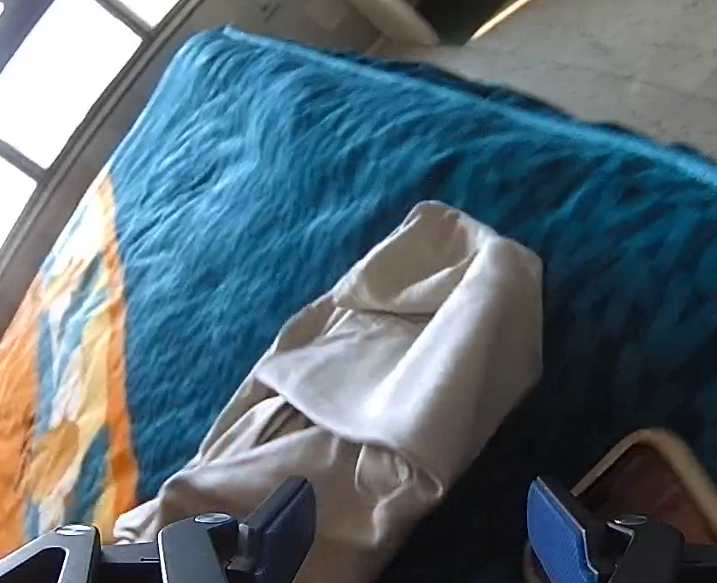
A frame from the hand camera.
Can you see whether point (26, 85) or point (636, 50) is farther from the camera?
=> Point (26, 85).
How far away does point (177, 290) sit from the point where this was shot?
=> About 0.75 meters.
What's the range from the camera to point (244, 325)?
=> About 0.54 meters.
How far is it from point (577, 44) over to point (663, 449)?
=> About 1.53 meters.
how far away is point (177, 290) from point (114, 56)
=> About 1.82 meters.
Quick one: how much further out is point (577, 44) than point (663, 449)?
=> About 1.29 meters.
